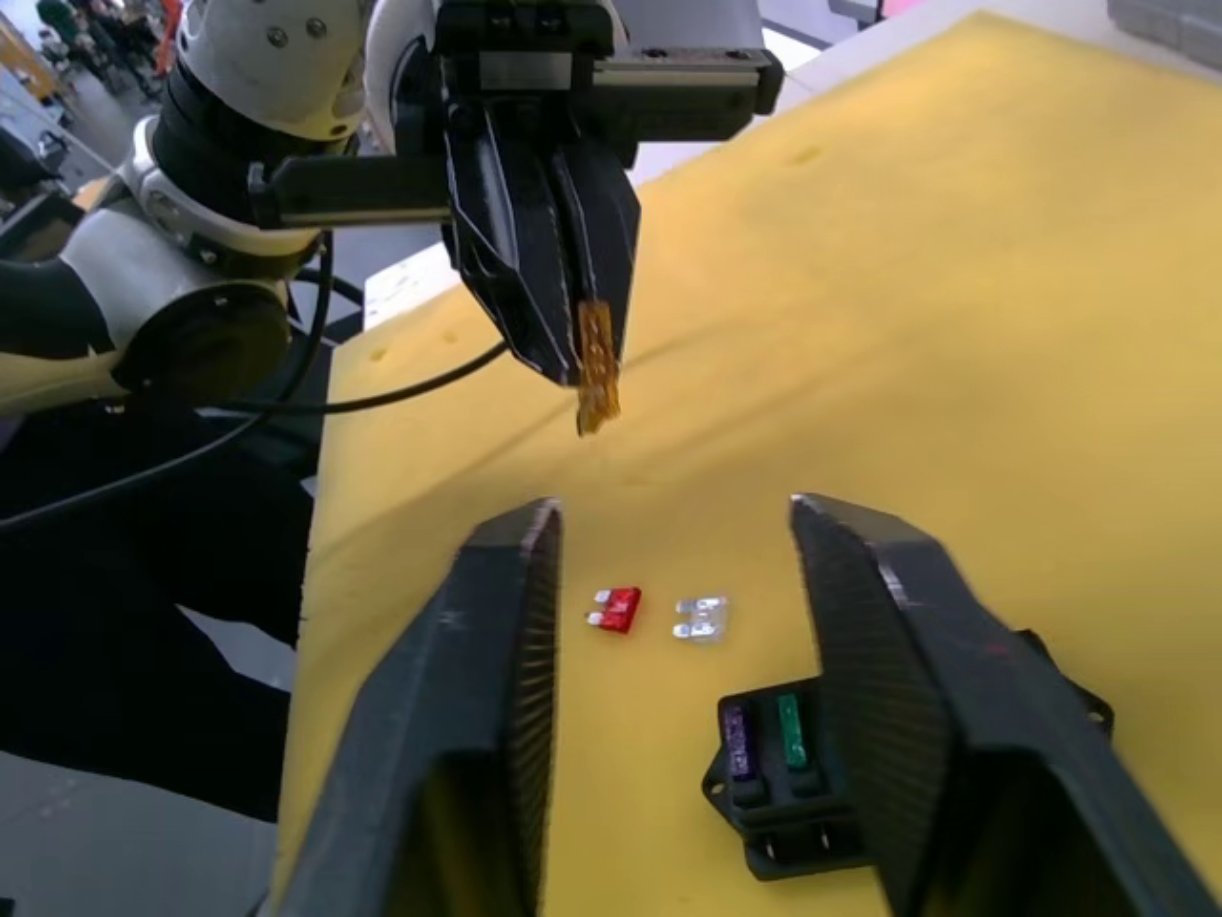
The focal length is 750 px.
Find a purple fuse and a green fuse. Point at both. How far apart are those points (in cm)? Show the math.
Purple fuse: pixel (732, 715), depth ~ 21.1 cm
Green fuse: pixel (791, 725), depth ~ 20.3 cm
Gap in the image plane ~ 1.5 cm
Depth gap = 21.1 - 20.3 = 0.8 cm
Distance = sqrt(gap in the image plane**2 + depth gap**2) = sqrt(1.5**2 + 0.8**2) = 1.7 cm
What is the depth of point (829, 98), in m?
0.506
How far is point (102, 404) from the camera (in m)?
0.280
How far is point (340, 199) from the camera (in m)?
0.158
